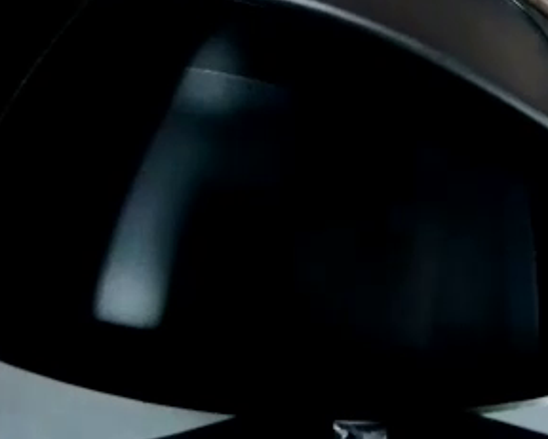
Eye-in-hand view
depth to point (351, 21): 8.6cm
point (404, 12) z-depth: 9.0cm
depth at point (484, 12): 10.3cm
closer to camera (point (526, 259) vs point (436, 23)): point (436, 23)
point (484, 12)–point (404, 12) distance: 6.0cm
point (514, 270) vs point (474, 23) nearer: point (474, 23)
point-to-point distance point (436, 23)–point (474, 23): 2.7cm
